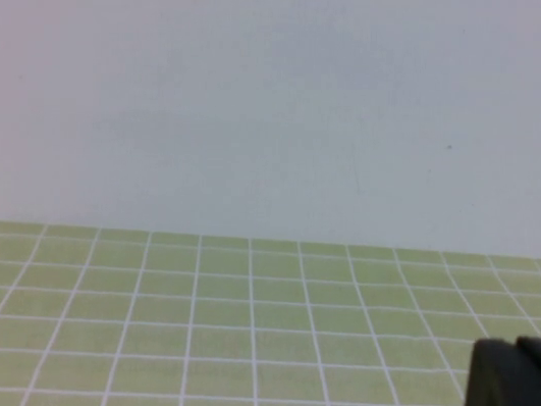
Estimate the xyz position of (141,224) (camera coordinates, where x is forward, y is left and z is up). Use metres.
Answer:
(0.584, 0.124, -0.021)

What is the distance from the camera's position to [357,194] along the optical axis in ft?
1.86

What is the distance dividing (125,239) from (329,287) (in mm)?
188

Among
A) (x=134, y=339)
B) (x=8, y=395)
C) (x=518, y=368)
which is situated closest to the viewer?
(x=518, y=368)

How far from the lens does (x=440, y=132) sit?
21.21 inches

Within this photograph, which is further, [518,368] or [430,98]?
[430,98]

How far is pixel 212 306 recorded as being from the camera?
1.591 feet

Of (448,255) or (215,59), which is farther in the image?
(448,255)

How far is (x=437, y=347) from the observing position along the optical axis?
18.91 inches

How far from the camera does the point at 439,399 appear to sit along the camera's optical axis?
0.43 m

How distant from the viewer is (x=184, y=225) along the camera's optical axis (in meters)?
0.59

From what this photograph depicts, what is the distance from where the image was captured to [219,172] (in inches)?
21.96

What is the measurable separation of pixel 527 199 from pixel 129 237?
0.37 m

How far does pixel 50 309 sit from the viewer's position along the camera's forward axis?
0.45 m

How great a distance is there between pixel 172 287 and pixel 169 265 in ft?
0.10

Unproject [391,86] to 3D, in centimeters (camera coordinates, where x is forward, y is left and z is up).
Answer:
(51.9, -10.2, 9.8)

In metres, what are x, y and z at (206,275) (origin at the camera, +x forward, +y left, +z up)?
(0.522, 0.055, -0.062)

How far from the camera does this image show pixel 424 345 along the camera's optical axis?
1.584 ft

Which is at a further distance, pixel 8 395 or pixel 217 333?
pixel 217 333

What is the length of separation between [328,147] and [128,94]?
179 millimetres

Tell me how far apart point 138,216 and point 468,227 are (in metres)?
0.31

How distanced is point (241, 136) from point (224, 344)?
18.8 centimetres

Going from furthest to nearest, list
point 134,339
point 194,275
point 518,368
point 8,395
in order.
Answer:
point 194,275 → point 134,339 → point 8,395 → point 518,368
